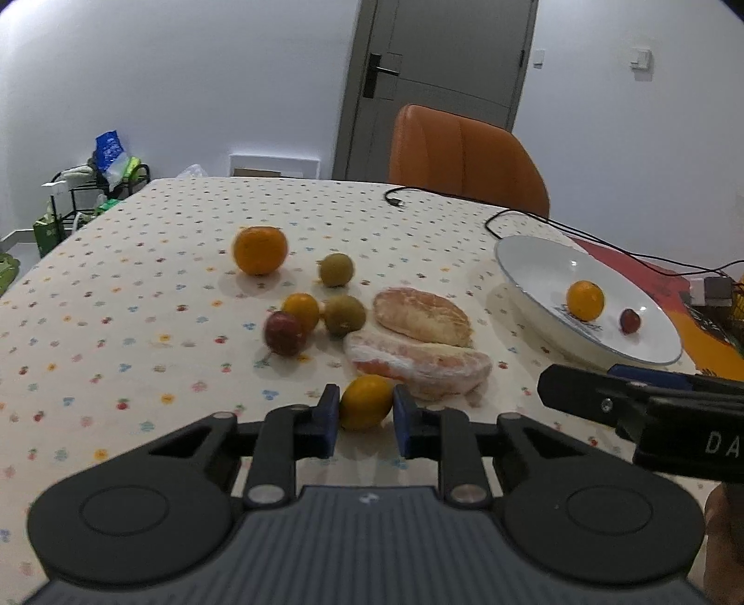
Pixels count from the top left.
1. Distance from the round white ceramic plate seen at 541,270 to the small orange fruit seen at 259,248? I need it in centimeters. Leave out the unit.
27.7
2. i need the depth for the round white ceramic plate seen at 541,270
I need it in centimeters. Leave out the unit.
33.2
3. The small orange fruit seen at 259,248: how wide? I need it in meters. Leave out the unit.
0.043
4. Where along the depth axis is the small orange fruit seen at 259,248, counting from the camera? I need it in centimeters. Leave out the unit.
24.5
